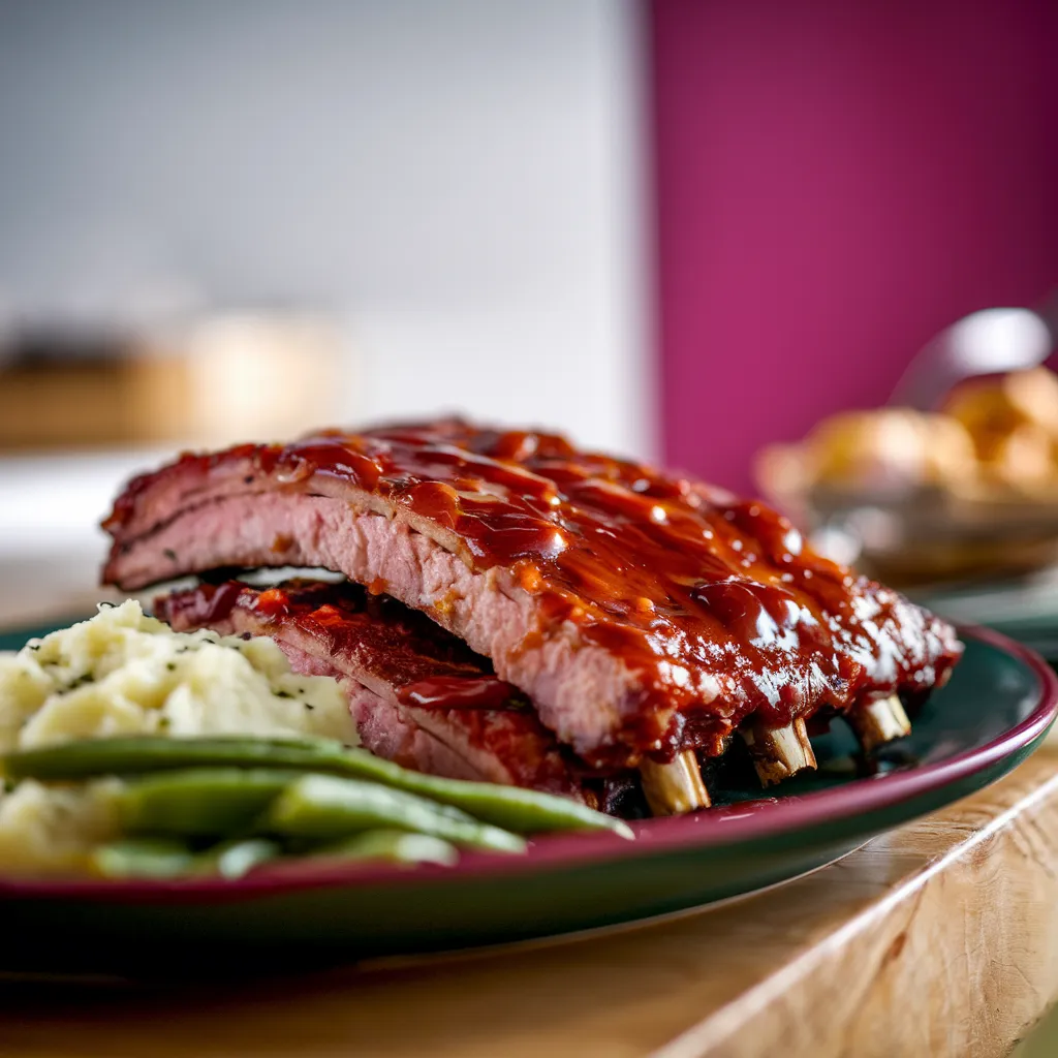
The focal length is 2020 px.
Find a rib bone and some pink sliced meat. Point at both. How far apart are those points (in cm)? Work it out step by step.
Rib bone: at (674, 785), depth ≈ 41.1 cm
Pink sliced meat: at (393, 679), depth ≈ 43.7 cm
Gap across the image ≈ 6.2 cm
Depth gap = 43.7 - 41.1 = 2.6 cm
Distance = √(gap across the image² + depth gap²) = √(6.2² + 2.6²) = 6.7 cm
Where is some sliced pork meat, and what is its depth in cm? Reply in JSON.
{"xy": [555, 579], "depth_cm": 43.4}
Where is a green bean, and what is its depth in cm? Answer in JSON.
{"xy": [371, 812], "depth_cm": 35.2}
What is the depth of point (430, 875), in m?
0.341
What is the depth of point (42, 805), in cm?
35.7
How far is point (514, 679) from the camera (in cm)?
42.2
